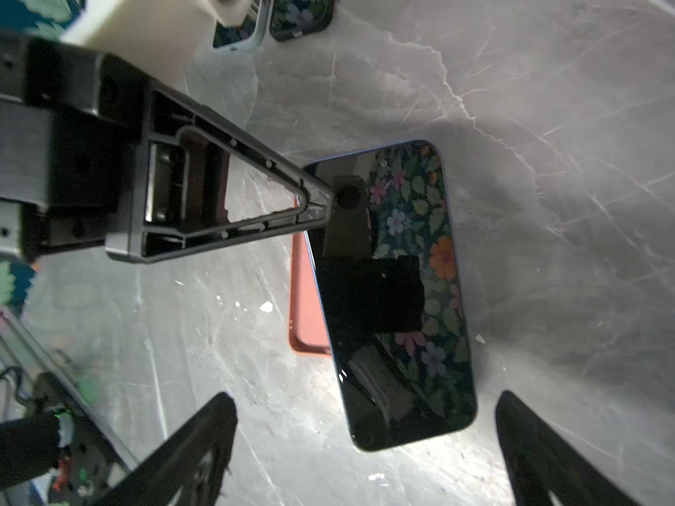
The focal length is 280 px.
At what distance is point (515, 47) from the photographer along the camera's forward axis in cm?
18.5

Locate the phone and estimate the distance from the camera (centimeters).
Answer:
(394,297), 15.2 centimeters

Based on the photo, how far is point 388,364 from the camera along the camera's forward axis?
0.503ft

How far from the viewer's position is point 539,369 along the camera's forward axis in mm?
157

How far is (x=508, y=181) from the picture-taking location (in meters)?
0.177

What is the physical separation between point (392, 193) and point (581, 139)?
0.408ft

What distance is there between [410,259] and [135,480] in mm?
126

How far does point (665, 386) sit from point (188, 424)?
211mm

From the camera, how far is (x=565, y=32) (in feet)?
0.560

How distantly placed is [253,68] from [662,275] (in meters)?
0.380

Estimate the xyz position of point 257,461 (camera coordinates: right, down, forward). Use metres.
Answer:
(-0.065, 0.162, 0.246)

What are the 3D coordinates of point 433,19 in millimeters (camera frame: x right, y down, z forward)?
(79, -178, 219)

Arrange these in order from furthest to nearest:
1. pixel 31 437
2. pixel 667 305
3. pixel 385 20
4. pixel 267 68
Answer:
pixel 31 437, pixel 267 68, pixel 385 20, pixel 667 305

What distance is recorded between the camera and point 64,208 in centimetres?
10.4

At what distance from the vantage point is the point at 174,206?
0.401 ft

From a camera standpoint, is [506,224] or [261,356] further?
[261,356]

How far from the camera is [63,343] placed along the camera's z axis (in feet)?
1.418

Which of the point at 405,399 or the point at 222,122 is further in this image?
the point at 405,399
